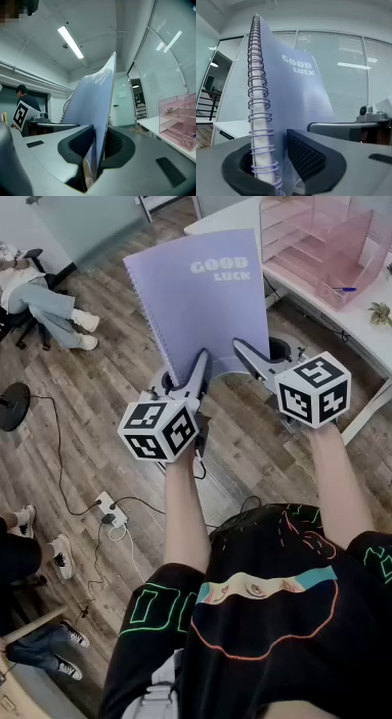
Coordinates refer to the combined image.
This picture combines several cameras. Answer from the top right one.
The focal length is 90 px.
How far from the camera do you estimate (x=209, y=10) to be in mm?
1062

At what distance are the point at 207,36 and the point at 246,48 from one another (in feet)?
3.808

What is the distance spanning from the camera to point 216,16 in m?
1.312

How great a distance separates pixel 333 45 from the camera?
3.994 ft

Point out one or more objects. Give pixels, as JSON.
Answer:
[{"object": "wire coil", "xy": [259, 126]}]

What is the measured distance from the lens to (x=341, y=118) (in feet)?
3.581

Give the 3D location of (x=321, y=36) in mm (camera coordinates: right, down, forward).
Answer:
(462, -931, 1262)

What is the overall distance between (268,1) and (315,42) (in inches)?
56.66

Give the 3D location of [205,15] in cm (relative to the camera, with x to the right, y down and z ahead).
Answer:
(-197.0, -179.6, 103.4)

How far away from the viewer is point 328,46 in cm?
122.6

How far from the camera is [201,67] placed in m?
1.394

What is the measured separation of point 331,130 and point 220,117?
68.76 inches

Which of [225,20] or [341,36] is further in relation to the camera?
[225,20]

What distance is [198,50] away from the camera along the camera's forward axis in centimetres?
120.1

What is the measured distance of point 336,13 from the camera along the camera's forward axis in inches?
49.54

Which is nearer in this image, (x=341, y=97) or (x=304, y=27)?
(x=341, y=97)

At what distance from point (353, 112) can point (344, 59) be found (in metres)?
0.690
